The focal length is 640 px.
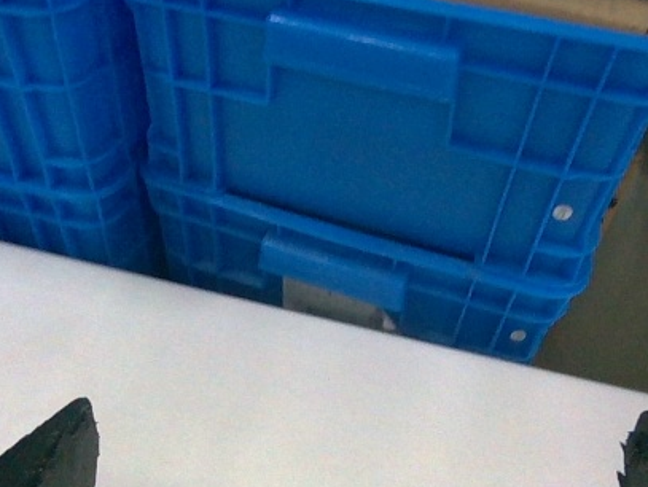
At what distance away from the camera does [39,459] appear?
0.079 meters

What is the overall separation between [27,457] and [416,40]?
0.297 meters

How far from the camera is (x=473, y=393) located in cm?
40.0

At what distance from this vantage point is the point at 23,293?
43.2 centimetres

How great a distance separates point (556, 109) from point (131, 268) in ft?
1.110

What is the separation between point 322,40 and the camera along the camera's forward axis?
13.35 inches

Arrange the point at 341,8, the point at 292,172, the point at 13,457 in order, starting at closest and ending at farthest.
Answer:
the point at 13,457 < the point at 341,8 < the point at 292,172

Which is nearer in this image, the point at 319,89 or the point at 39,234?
the point at 319,89

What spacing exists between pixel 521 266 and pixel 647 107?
12.2cm

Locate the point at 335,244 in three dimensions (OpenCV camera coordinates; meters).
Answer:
(0.007, 0.001, 0.437)

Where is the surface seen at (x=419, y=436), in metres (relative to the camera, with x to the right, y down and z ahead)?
(0.056, 0.115, 0.374)

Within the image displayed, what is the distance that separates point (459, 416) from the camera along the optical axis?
1.268 feet

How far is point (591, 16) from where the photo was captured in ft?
1.104

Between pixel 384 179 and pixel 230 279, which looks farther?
pixel 230 279

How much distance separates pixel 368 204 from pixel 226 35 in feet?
0.442

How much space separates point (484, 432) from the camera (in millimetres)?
379

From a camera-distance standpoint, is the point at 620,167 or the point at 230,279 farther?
the point at 230,279

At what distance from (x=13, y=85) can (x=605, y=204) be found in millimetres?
358

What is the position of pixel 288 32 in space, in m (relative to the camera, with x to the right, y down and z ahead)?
(-0.019, -0.111, 0.342)

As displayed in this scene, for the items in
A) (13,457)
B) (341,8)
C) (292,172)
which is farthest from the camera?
(292,172)

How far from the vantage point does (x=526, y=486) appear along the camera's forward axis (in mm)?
354

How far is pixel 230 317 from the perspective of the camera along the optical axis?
1.413 feet

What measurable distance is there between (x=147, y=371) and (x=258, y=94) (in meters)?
0.184
